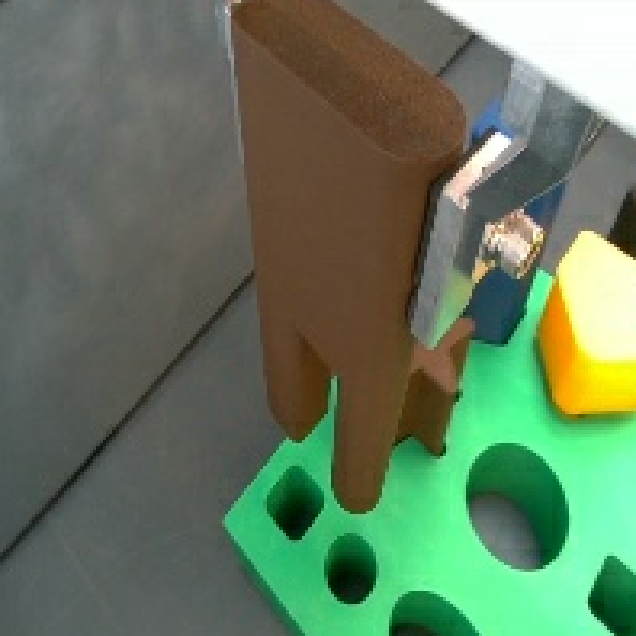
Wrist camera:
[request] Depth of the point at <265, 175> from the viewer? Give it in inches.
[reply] I'd estimate 5.9in.
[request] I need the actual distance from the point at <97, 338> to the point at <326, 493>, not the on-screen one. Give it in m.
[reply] ~0.180m
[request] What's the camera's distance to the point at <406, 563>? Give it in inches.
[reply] Roughly 10.0in.
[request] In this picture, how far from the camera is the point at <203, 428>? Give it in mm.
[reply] Maybe 351mm.
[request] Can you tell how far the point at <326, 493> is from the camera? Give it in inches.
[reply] That's 10.7in.
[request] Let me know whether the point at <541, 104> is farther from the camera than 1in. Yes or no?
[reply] yes
